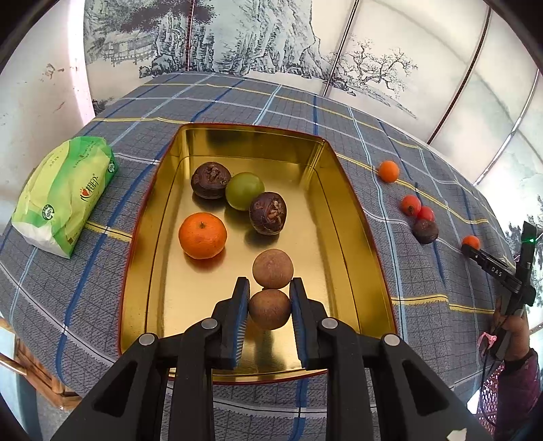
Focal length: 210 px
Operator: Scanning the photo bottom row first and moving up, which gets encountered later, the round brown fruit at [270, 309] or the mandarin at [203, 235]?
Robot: the mandarin
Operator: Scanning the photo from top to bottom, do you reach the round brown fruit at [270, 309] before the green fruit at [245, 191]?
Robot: no
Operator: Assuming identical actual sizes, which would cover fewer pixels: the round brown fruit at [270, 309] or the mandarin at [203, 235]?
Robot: the mandarin
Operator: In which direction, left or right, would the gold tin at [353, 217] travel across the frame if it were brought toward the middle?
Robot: left
